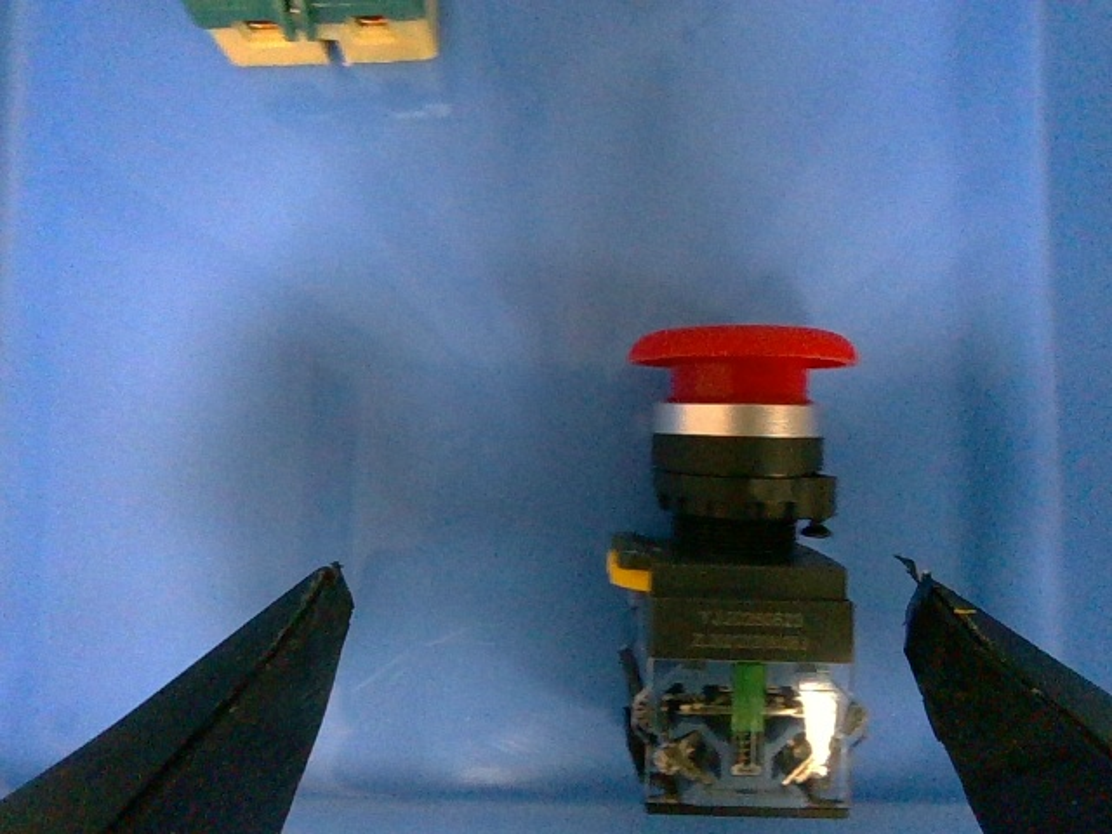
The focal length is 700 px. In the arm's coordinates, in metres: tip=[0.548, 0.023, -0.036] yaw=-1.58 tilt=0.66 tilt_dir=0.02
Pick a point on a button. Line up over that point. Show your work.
Button: pixel (742, 575)
Spot straight below the gripper: (611, 569)
Error right in the picture ~ 0.020 m
Error up in the picture ~ 0.000 m
Picture right, in the arm's axes = (cos(yaw), sin(yaw)) = (cos(-1.58), sin(-1.58)) = (-0.009, -1.000)
Picture up, in the arm's axes = (-sin(yaw), cos(yaw)) = (1.000, -0.009)
Move = error right * picture right + error up * picture up = 0.020 * (-0.009, -1.000) + 0.000 * (1.000, -0.009) = (0.000, -0.020) m
Goal = tip + move = (0.548, 0.023) + (0.000, -0.020) = (0.548, 0.003) m
Distance to move = sqrt(0.000**2 + (-0.020)**2) = 0.02000 m
Lined up already (within 0.02 m)? 0.02000 >= 0.02, so no
